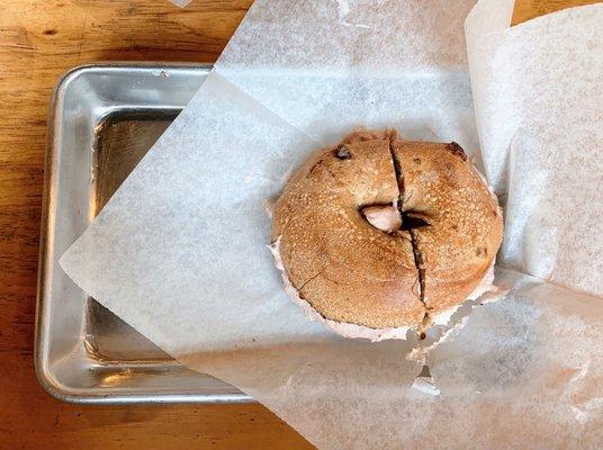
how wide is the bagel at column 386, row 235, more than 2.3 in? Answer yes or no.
yes
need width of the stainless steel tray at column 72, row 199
approx. 6.6 in
